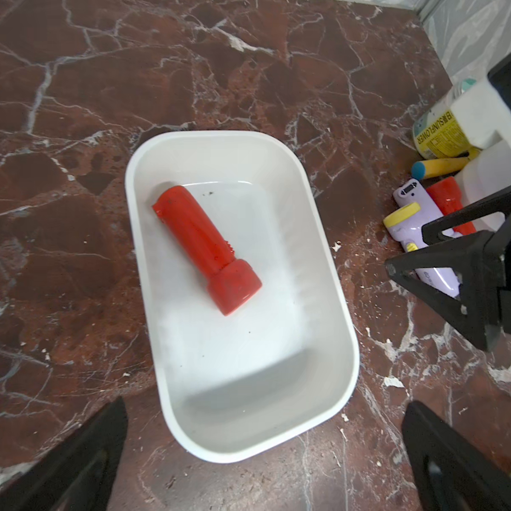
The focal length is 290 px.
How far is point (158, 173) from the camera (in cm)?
27.2
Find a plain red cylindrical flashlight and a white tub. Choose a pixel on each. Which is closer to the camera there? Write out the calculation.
Plain red cylindrical flashlight: at (235, 282), depth ~ 25.2 cm
White tub: at (258, 371), depth ~ 27.8 cm
Compare the depths: 25.2 < 27.8
Closer to the camera: plain red cylindrical flashlight
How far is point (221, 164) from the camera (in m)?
0.30
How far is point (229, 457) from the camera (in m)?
0.19
